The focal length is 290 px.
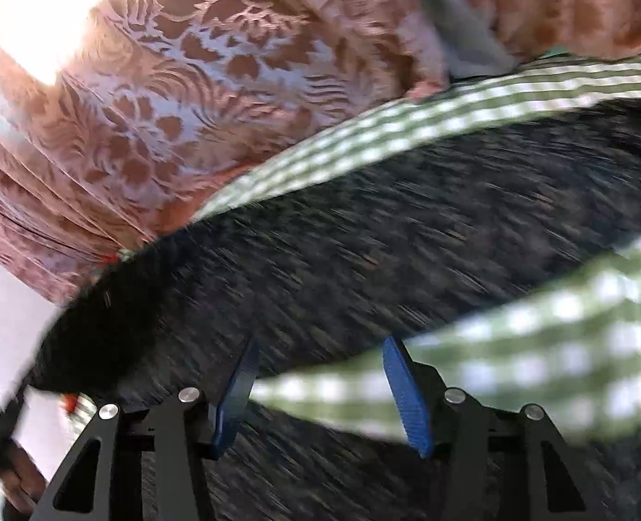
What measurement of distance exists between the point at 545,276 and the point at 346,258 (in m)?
0.140

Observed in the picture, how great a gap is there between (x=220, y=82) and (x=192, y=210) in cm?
24.2

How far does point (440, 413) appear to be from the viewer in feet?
0.230

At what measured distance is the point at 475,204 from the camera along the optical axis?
174 millimetres

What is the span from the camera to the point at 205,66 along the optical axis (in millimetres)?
259

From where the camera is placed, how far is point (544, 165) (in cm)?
14.6

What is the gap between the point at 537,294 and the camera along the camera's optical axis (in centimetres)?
12.7

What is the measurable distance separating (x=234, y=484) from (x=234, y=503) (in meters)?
0.018

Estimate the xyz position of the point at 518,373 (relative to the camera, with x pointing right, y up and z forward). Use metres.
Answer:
(0.106, -0.059, 0.116)

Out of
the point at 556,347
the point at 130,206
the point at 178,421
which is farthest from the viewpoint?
the point at 130,206

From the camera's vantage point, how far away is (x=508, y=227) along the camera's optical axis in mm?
148

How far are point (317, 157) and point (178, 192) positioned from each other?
274 millimetres

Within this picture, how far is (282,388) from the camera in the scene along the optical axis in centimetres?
18.6

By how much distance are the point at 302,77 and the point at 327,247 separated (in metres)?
0.208

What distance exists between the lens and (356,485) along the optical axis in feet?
0.416

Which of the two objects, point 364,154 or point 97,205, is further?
point 97,205

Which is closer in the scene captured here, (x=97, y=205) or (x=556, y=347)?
(x=556, y=347)

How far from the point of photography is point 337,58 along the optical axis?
252 millimetres

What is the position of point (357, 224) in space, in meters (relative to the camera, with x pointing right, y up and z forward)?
(0.030, 0.029, 0.228)

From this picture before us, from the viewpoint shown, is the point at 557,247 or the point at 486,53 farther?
the point at 486,53

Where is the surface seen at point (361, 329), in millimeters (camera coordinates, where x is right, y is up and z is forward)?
(26, -44, 178)

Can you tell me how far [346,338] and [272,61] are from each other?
289 millimetres

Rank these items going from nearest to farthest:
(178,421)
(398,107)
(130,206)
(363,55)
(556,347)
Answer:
(178,421), (556,347), (363,55), (398,107), (130,206)
